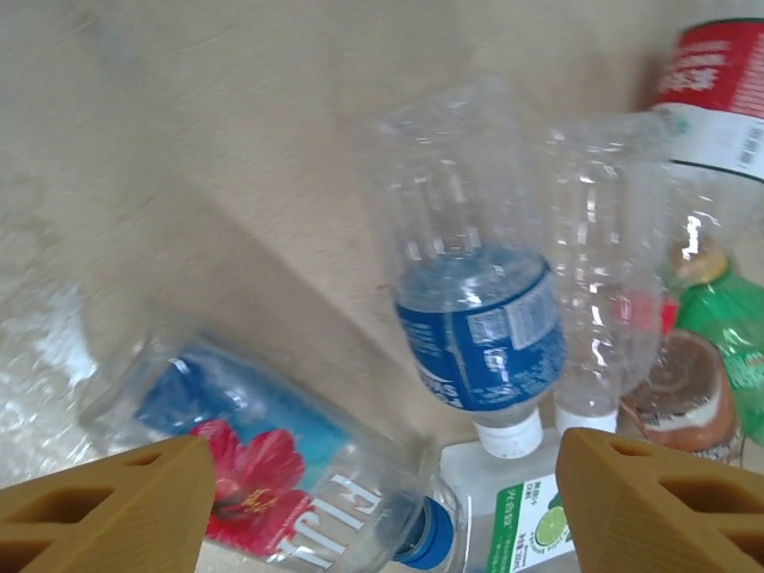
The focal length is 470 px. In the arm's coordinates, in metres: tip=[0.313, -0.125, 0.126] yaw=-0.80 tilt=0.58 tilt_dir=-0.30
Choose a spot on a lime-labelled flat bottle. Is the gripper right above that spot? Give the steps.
Lime-labelled flat bottle: at (525, 513)
Spot straight below the gripper: (246, 324)
Gap right in the picture ~ 0.122 m
Gap up in the picture ~ -0.103 m
Picture right, in the arm's axes = (cos(yaw), sin(yaw)) = (cos(-0.80), sin(-0.80)) = (0.697, -0.717)
Picture up, in the arm's axes = (-sin(yaw), cos(yaw)) = (0.717, 0.697)
Move = gap right * picture right + gap up * picture up = 0.122 * (0.697, -0.717) + (-0.103) * (0.717, 0.697) = (0.011, -0.159) m
Goal = tip + move = (0.313, -0.125) + (0.011, -0.159) = (0.324, -0.284) m
Length of the move = sqrt(0.011**2 + (-0.159)**2) = 0.159 m
Lined up (within 0.02 m)? 0.159 >= 0.02, so no
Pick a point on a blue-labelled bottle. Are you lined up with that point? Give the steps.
Blue-labelled bottle: at (478, 322)
Spot straight below the gripper: (246, 324)
Gap right in the picture ~ 0.067 m
Gap up in the picture ~ 0.007 m
Picture right, in the arm's axes = (cos(yaw), sin(yaw)) = (cos(-0.80), sin(-0.80)) = (0.697, -0.717)
Picture up, in the arm's axes = (-sin(yaw), cos(yaw)) = (0.717, 0.697)
Move = gap right * picture right + gap up * picture up = 0.067 * (0.697, -0.717) + 0.007 * (0.717, 0.697) = (0.052, -0.043) m
Goal = tip + move = (0.313, -0.125) + (0.052, -0.043) = (0.365, -0.168) m
Length of the move = sqrt(0.052**2 + (-0.043)**2) = 0.067 m
Lined up (within 0.02 m)? 0.067 >= 0.02, so no
